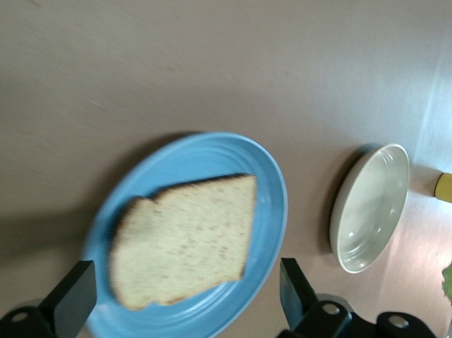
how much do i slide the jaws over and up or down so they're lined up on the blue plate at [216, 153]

17 mm to the right and 49 mm up to line up with the blue plate.

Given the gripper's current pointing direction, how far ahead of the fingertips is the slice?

91 mm or so.

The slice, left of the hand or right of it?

From what I can see, left.

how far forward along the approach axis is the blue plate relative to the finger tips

Approx. 108 mm.

